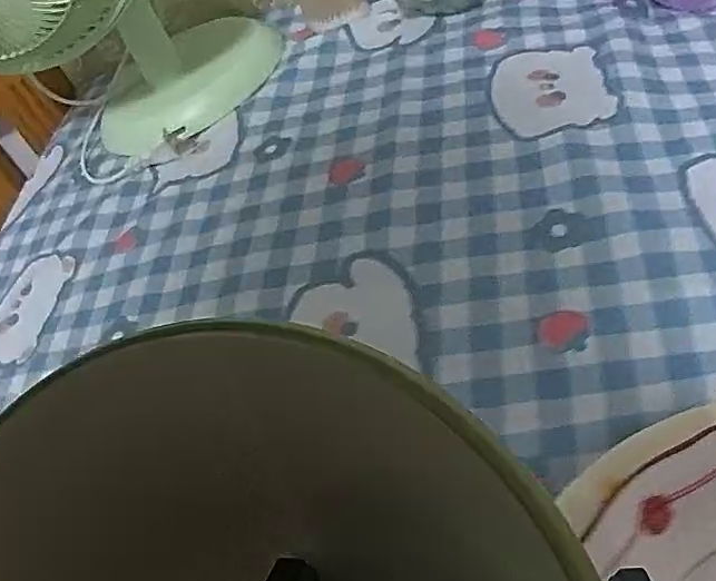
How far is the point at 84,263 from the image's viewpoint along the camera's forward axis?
467 mm

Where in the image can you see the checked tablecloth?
(575, 223)

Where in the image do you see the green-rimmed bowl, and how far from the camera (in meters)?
(130, 534), 0.117 meters

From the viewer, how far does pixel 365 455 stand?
9.0cm

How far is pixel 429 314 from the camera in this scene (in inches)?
13.16

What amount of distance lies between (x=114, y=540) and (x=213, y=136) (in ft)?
1.386

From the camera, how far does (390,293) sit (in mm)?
350

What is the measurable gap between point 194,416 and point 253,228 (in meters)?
0.321

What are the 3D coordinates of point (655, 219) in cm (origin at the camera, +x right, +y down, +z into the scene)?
(14.9, -4.0, 32.5)

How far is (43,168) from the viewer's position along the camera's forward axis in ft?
1.922

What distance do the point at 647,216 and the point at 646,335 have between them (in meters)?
0.074

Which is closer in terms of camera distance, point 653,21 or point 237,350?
point 237,350

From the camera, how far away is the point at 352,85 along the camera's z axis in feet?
1.612

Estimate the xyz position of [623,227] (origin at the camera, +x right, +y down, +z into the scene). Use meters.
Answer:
(0.132, -0.035, 0.328)

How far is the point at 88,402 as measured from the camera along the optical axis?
107 millimetres

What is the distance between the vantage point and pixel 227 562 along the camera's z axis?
119 mm

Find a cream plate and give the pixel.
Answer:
(575, 506)

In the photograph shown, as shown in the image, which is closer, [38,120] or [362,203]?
[362,203]

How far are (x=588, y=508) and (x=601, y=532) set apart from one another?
0.014 m

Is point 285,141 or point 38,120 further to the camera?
point 38,120
